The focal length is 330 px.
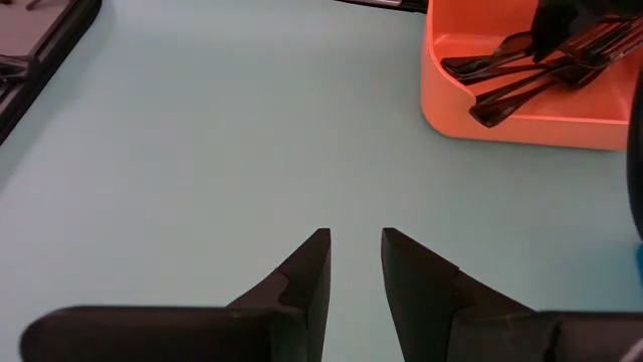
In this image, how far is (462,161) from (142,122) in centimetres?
28.5

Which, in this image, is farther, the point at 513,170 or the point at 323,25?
the point at 323,25

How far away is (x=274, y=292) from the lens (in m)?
0.06

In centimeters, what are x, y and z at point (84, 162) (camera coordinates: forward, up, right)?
(27.9, 1.9, -20.8)

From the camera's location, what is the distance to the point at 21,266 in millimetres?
244

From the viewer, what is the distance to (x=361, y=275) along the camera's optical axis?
0.23m

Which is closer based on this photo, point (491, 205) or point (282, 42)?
point (491, 205)

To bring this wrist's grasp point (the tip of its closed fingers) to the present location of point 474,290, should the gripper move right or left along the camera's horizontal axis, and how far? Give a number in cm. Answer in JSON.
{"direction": "right", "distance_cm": 2.0}

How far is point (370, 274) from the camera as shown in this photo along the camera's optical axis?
0.766ft

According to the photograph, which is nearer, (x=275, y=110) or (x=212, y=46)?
(x=275, y=110)

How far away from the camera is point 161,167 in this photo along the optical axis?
0.902 ft

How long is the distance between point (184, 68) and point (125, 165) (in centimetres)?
11.2

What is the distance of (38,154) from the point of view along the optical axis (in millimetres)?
284

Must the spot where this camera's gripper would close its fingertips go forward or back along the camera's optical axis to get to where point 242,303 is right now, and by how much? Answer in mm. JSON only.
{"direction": "back", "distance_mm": 50}

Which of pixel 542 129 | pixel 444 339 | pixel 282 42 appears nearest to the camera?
pixel 444 339

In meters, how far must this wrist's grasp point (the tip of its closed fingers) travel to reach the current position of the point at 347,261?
0.13

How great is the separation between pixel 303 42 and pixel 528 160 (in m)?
0.23

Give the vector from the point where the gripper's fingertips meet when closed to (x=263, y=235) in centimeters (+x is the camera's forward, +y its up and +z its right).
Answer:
(13.8, -2.0, -5.6)

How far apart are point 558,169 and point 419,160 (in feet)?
0.37

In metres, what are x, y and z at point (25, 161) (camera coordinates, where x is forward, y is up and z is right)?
(0.282, 0.020, -0.261)

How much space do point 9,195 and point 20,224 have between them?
32 millimetres

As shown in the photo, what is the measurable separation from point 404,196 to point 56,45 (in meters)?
0.37

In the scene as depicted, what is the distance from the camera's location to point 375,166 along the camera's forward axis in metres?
0.27

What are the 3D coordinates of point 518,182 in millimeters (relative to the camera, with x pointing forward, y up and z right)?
(259, 1, 156)

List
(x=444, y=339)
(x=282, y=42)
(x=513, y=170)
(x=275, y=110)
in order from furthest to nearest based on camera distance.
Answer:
1. (x=282, y=42)
2. (x=275, y=110)
3. (x=513, y=170)
4. (x=444, y=339)

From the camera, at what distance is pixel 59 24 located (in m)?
0.33

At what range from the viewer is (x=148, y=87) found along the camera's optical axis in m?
0.31
